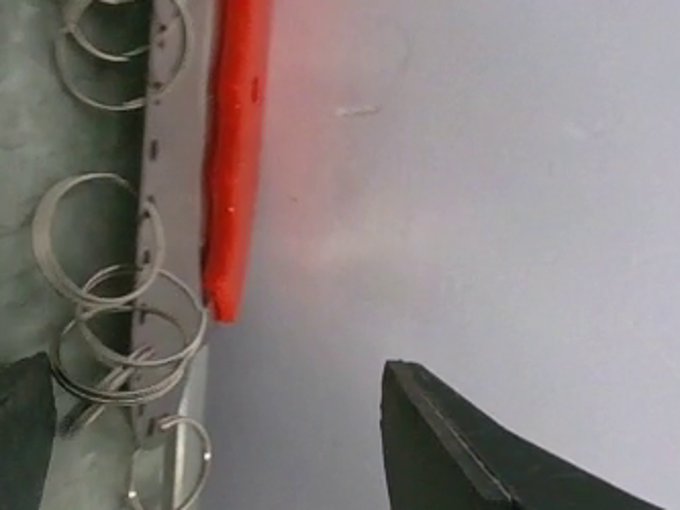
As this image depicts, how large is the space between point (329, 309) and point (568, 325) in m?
0.06

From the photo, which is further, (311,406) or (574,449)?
(311,406)

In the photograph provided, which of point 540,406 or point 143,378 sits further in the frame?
point 540,406

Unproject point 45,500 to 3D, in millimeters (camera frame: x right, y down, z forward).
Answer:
(-54, 45, 156)

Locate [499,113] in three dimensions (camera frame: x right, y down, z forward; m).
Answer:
(0.035, -0.032, 0.206)

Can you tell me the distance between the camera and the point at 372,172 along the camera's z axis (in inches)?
8.68

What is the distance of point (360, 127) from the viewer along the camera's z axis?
0.722 feet

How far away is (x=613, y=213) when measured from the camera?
0.20m

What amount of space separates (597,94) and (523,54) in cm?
1.8

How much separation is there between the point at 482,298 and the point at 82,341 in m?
0.10

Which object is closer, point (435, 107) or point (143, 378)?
point (143, 378)

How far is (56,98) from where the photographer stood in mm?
144

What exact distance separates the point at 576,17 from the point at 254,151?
3.21 inches

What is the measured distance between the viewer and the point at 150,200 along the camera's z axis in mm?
166

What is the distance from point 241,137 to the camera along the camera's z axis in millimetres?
213

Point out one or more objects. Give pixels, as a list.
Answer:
- keyring (113,47)

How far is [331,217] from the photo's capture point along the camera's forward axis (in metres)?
0.23

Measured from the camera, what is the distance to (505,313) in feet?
0.69
